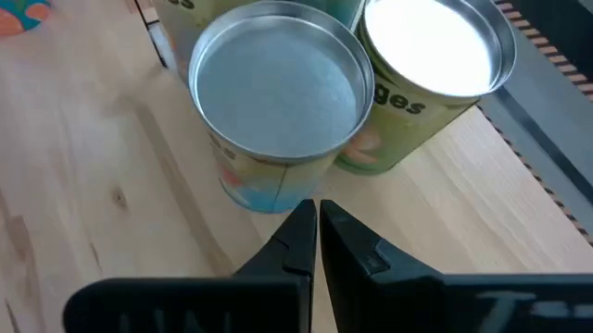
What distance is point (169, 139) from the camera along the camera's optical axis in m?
0.24

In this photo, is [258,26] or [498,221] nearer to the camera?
[258,26]

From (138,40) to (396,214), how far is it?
265 millimetres

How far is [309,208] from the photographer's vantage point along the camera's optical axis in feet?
0.32

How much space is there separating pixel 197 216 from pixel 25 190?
4.92 inches

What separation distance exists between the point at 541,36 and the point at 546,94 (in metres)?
0.35

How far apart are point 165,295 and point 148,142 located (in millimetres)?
232

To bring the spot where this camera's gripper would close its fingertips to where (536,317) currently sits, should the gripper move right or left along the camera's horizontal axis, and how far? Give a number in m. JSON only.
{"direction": "right", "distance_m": 0.019}

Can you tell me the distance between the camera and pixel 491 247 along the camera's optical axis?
0.20 meters

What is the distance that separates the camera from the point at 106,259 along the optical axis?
0.683 feet

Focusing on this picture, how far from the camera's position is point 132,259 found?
0.689 ft

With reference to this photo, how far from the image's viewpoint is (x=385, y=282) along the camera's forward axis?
0.169 feet

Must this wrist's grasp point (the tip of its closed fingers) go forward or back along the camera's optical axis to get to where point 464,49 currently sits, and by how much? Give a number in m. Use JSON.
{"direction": "forward", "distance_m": 0.021}

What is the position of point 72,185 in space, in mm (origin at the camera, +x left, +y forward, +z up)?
(164, 222, -14)

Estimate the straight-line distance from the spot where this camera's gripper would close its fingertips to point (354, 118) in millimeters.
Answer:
38

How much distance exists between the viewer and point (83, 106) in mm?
244

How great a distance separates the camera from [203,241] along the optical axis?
219mm

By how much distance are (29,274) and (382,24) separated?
261 mm

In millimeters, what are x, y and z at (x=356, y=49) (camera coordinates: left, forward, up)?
(-24, 116, 45)

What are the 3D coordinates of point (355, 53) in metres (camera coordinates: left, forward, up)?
(-0.023, 0.117, 0.044)

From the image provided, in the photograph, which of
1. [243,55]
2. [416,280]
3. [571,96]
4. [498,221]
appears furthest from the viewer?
[571,96]

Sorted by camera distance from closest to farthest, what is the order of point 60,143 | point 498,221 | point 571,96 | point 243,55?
1. point 243,55
2. point 498,221
3. point 60,143
4. point 571,96

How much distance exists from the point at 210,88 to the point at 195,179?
13.8 cm

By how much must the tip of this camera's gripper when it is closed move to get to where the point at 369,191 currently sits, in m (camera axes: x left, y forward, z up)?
(-0.040, 0.097, 0.001)

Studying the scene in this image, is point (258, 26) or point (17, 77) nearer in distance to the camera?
point (258, 26)

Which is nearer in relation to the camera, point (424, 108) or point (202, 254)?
point (424, 108)

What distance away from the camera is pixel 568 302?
0.04 m
